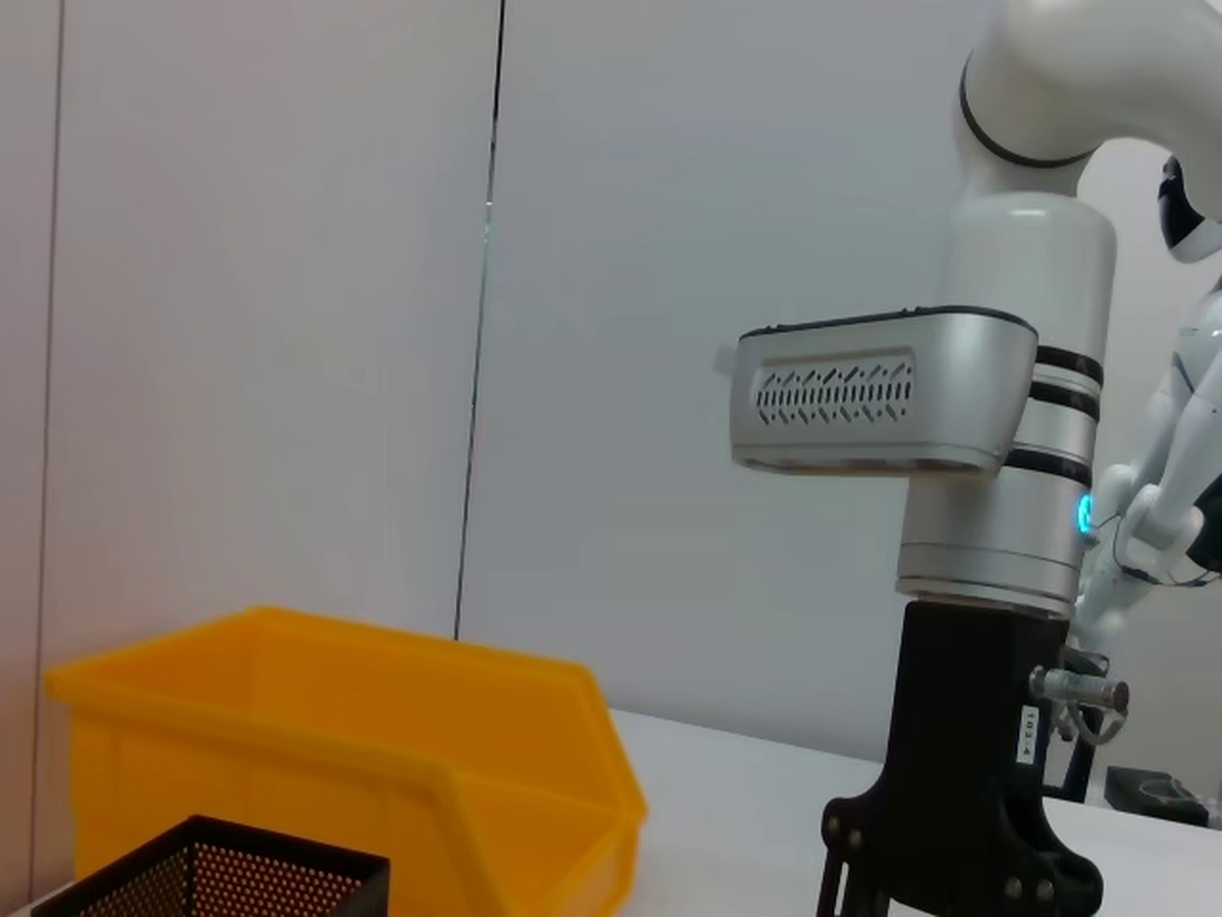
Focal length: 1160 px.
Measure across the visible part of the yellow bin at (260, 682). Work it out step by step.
Actual span ≈ 24.1 cm
Edges: (70, 729), (642, 801)
Apparent span = √((642 - 70)² + (801 - 729)²) = 577 px
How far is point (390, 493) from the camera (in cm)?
78.6
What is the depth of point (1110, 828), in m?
0.710
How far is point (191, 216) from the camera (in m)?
0.576
